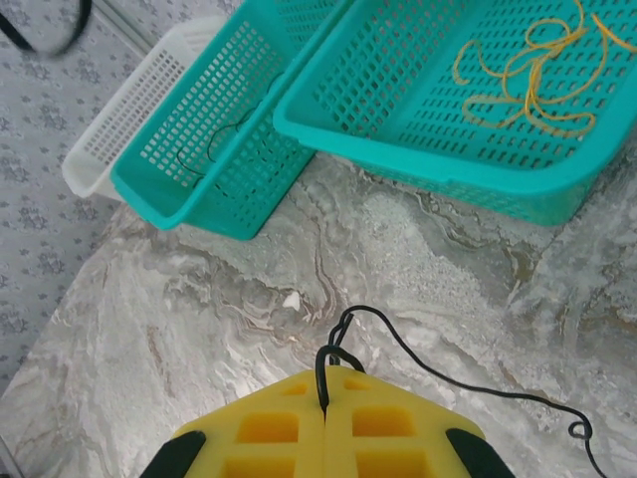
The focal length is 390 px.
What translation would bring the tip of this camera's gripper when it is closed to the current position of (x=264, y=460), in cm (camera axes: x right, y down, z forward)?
(-0.9, -0.2, -3.5)

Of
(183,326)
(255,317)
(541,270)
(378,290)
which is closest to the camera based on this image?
(541,270)

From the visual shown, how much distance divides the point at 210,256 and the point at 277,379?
20.4 centimetres

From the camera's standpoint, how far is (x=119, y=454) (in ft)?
1.31

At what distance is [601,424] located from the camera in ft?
0.66

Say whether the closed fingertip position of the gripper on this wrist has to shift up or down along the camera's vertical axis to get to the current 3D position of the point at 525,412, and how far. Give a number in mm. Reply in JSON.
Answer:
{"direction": "down", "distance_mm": 65}

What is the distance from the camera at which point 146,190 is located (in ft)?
1.61

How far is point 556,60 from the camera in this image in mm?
328

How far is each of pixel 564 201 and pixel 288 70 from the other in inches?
10.48

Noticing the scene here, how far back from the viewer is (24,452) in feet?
1.65

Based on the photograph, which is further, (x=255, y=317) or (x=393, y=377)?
(x=255, y=317)

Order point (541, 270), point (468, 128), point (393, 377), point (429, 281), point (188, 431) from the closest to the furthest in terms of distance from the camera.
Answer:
point (188, 431) < point (541, 270) < point (393, 377) < point (429, 281) < point (468, 128)

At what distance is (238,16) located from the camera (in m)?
0.56

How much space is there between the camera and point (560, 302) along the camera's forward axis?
241mm

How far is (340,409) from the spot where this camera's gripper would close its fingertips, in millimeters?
24

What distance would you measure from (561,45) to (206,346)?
1.426 ft

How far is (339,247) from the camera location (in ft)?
1.21

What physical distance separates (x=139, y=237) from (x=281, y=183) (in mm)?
311

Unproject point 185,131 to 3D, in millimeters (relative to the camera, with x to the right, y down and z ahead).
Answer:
(-195, -156, 562)

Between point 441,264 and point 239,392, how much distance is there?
21.1 centimetres

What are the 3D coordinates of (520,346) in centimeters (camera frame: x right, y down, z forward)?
(12.6, 6.7, 24.2)

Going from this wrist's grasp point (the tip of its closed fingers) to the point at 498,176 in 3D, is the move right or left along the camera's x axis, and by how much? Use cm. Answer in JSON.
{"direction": "right", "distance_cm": 8.5}

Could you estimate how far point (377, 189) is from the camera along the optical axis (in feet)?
1.24

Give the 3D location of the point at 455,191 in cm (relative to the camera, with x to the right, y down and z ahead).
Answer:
(9.9, -3.5, 28.3)

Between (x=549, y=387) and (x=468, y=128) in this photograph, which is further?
(x=468, y=128)

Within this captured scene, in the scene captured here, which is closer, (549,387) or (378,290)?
(549,387)

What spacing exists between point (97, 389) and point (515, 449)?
0.47 m
